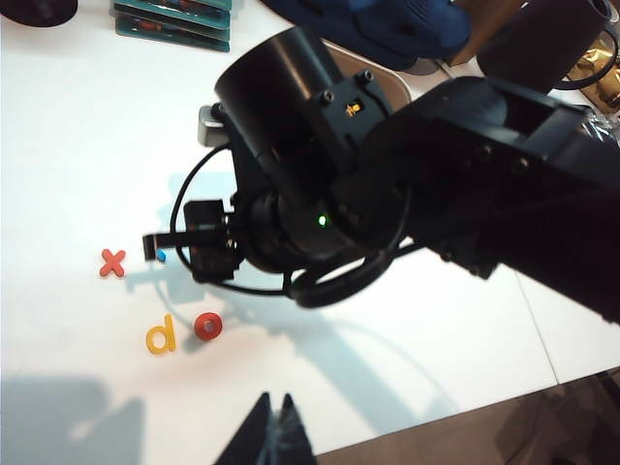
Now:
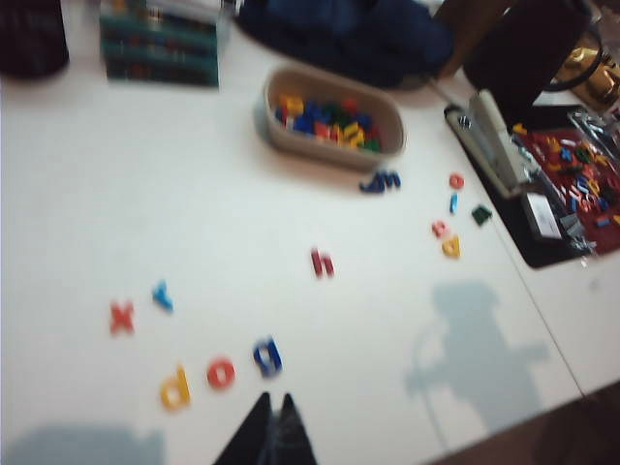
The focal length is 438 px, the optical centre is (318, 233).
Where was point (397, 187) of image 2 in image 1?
hidden
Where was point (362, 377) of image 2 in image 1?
[346, 346]
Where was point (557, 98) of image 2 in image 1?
[566, 97]
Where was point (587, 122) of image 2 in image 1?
[593, 123]
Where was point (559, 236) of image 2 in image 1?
hidden
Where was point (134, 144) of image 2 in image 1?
[140, 96]
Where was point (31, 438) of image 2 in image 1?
[14, 371]
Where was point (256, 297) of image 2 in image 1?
hidden
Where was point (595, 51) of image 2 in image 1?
[609, 54]
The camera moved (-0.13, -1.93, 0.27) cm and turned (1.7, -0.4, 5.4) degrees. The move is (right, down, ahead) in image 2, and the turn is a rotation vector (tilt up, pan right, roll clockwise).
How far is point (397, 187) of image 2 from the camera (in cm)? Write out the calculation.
Match in image 1: hidden, so can't triangulate
Depth by eye: about 59.4 cm
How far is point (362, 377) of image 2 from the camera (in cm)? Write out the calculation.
Match in image 1: (346, 346)
Lens distortion: small
Without the rotation = (346, 346) rotated by (-1.7, 0.4, -5.4) degrees = (361, 357)
Disparity in y = 357 - 377 = -20 px
Pixels from centre = 357 - 233 = 124 px
Depth = (focal length * move down - pixels from centre * move ahead) / disparity = (438 * (-1.93) - 124 * 0.27) / (-20) = (-845.34 - 33.48) / (-20) = -878.82 / (-20) = 43.9 cm
